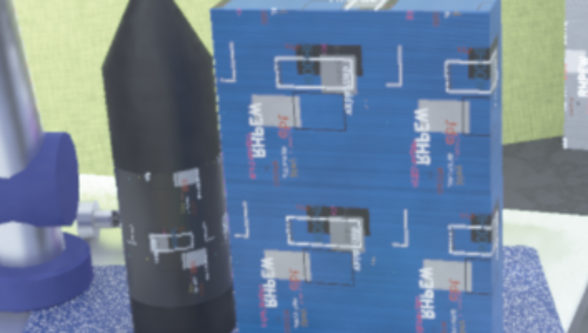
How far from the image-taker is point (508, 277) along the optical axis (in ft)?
4.022

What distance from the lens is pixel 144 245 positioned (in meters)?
1.109

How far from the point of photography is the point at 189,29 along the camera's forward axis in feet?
3.537

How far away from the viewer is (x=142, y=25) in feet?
3.480

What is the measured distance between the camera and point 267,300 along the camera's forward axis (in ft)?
3.439

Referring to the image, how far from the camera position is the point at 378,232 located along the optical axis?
100.1 cm
